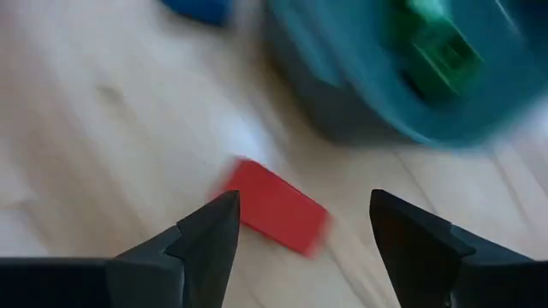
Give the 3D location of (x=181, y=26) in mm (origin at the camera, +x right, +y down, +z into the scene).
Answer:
(-57, -77, 162)

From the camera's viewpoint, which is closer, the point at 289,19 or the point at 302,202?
the point at 289,19

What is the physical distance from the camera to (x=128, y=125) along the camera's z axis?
0.488 feet

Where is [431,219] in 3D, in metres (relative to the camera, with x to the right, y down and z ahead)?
(0.043, 0.018, 0.077)

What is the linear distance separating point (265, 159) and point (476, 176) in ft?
0.46

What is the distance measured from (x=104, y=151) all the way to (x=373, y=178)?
152 mm

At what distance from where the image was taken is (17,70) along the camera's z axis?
144 millimetres

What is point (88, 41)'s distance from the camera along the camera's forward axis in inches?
6.01

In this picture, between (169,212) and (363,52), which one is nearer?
(169,212)

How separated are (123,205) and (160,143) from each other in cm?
3.7

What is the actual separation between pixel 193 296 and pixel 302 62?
10.5cm

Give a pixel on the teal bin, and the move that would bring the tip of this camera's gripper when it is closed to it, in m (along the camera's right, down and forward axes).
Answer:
(402, 77), offset (0.069, -0.068, 0.065)

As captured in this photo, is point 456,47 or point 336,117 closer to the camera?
point 336,117

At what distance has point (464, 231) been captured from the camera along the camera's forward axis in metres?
0.07

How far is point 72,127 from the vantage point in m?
0.14

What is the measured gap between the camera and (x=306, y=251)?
147 millimetres

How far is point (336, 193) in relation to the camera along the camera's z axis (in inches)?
6.34

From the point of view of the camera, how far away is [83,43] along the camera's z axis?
0.499ft

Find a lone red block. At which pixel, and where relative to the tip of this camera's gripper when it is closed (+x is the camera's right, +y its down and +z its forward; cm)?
[274,208], offset (-1.2, 0.9, 3.2)
